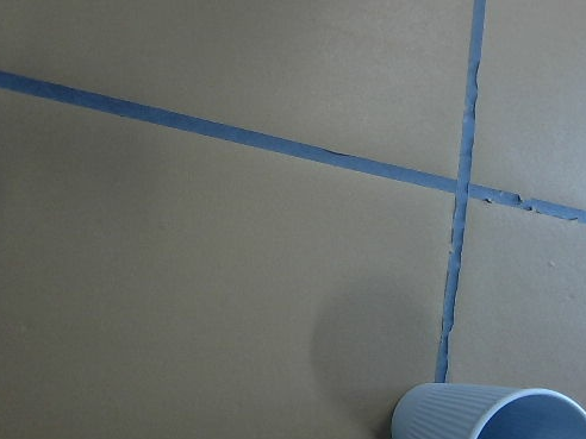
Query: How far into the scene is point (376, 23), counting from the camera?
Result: Roughly 388 millimetres.
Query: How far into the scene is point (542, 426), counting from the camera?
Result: Roughly 296 millimetres.
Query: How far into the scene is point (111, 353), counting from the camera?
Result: Roughly 320 millimetres.
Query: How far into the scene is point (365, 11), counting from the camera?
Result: Roughly 386 millimetres.
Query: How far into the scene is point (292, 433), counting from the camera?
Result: Roughly 341 millimetres.
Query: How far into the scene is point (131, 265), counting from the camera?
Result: Roughly 328 millimetres.
